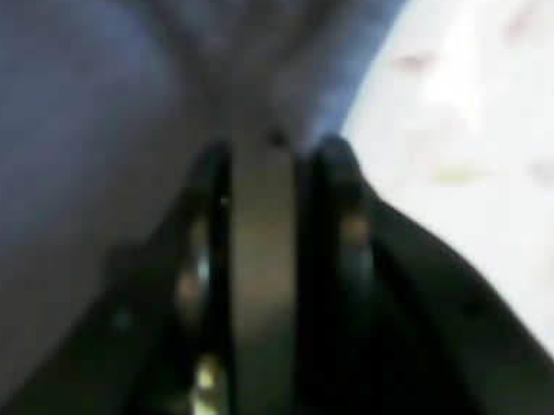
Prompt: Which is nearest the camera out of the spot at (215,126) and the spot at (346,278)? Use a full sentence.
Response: Between the spot at (215,126) and the spot at (346,278), the one closer to the camera is the spot at (346,278).

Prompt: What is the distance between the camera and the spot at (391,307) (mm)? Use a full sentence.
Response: Along the camera's viewing axis, the spot at (391,307) is 88 mm out.

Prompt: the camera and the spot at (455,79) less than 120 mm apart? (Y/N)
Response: N.

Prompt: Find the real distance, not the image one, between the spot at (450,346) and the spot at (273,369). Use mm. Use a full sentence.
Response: In the real scene, the spot at (450,346) and the spot at (273,369) are separated by 26 mm, point to point.

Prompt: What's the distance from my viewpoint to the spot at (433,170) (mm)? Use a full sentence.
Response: The distance between the lens and the spot at (433,170) is 177 mm.

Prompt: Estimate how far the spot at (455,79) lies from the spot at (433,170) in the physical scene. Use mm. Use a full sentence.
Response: The direct distance between the spot at (433,170) and the spot at (455,79) works out to 21 mm.

